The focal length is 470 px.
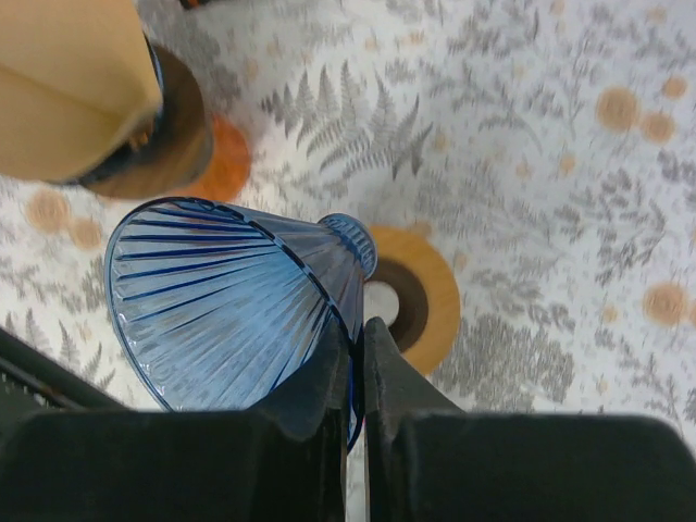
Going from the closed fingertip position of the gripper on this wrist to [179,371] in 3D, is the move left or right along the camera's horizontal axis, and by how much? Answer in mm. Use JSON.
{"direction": "left", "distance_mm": 63}

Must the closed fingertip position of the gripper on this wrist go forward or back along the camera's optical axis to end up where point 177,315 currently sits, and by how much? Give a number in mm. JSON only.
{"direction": "forward", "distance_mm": 21}

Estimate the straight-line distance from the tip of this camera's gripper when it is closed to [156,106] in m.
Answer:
0.14

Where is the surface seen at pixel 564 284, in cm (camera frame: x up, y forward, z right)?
(-2.1, 42.3, 19.8)

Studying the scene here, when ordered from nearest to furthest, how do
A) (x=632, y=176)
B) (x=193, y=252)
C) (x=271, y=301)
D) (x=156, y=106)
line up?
(x=193, y=252) → (x=271, y=301) → (x=156, y=106) → (x=632, y=176)

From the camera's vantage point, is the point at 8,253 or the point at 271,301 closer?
the point at 271,301

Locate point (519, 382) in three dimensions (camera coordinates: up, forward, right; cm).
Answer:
(-11.1, 42.5, 15.7)

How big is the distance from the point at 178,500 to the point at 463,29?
0.47 m

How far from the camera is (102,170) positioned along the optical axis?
0.741 feet

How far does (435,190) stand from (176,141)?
0.23 m

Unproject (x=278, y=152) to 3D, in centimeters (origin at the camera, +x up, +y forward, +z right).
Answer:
(9.8, 43.0, -6.2)

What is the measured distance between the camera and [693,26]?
1.366 ft

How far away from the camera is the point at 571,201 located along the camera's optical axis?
42.2 cm

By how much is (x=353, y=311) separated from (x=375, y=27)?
366 mm

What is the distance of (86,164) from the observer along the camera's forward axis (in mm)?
210

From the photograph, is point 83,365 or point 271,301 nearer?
point 271,301

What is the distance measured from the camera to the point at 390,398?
8.1 centimetres

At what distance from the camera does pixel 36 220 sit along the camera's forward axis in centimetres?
43.7

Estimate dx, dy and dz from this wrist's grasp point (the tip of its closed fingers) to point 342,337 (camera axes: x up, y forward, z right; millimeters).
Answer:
(1, -31, -5)

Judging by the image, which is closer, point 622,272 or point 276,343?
point 276,343

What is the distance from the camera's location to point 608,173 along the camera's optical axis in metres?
0.42

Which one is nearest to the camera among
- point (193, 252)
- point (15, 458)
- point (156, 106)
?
point (15, 458)

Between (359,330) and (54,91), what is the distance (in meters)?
0.19

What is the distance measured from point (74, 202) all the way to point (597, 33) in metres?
0.50

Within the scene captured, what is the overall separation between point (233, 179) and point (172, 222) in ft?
0.96

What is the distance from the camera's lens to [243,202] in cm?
43.1

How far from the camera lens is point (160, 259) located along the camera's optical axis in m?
0.16
